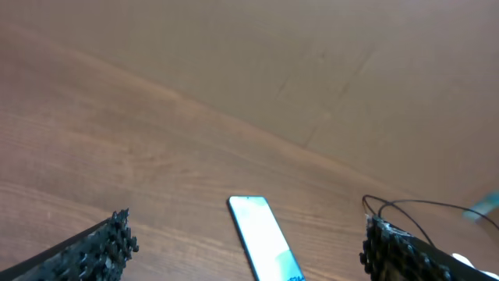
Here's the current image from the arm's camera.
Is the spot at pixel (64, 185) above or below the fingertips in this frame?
above
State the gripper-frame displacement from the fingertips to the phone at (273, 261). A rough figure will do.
33 mm to the right, 232 mm down, 171 mm forward
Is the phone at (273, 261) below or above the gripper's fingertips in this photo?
below
